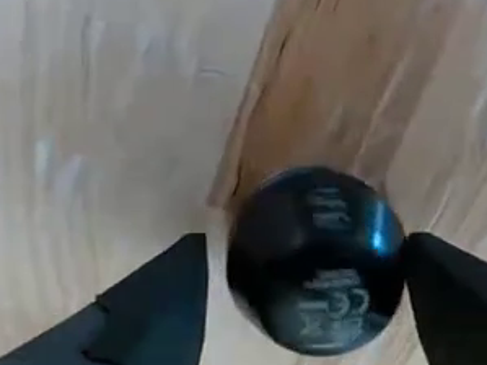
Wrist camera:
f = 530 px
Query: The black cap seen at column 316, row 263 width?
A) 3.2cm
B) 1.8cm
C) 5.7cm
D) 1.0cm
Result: A
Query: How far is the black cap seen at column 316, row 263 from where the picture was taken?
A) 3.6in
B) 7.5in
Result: A
